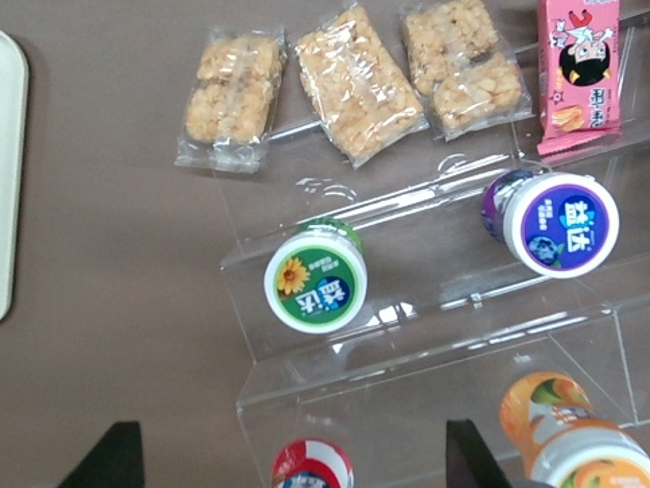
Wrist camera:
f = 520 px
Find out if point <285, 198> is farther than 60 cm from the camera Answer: No
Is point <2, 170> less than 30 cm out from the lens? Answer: No
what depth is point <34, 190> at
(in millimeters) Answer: Depth: 459 mm.
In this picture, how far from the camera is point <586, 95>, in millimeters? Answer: Maybe 349 mm.
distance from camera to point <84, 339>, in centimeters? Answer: It's roughly 47.9 cm from the lens.
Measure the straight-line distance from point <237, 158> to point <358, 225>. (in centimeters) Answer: I get 11.7 cm.
